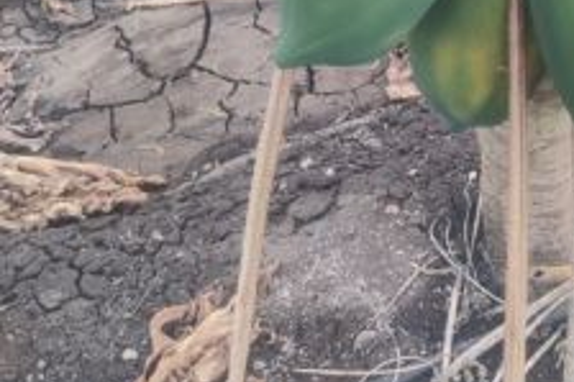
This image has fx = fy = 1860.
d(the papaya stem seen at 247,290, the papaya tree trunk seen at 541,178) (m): 0.27
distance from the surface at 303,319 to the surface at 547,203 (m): 0.27
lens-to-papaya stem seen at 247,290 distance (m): 1.32
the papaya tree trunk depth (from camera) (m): 1.46
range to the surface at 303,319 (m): 1.64
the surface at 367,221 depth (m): 1.73
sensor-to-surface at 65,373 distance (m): 1.63
